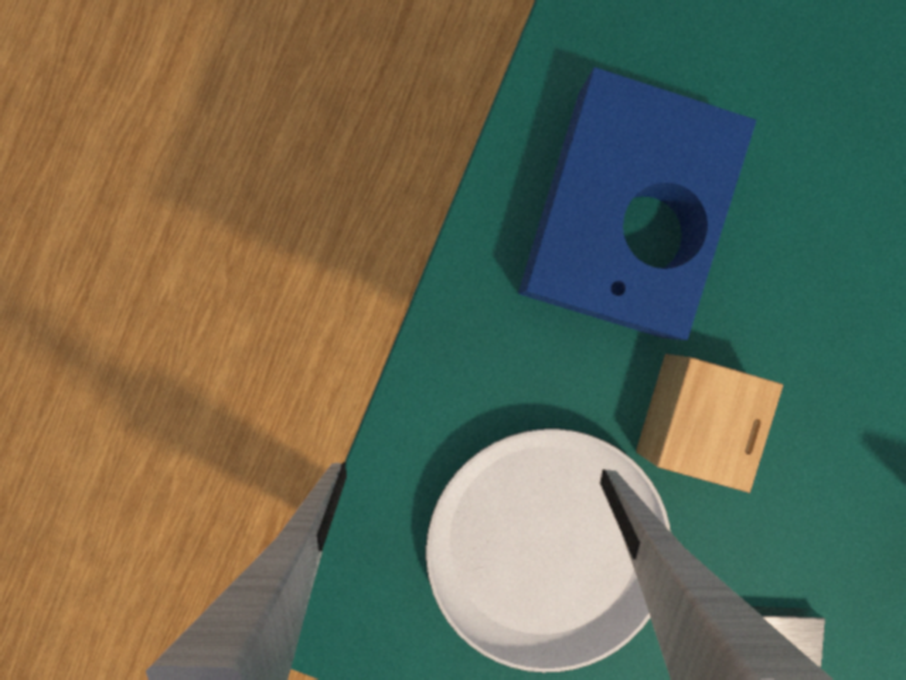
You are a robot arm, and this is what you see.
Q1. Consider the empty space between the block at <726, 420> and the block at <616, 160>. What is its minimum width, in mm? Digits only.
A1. 10

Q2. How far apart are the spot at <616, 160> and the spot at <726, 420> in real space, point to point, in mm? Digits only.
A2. 153

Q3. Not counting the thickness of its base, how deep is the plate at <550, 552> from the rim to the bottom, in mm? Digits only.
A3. 13

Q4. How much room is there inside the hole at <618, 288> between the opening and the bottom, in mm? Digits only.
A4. 8

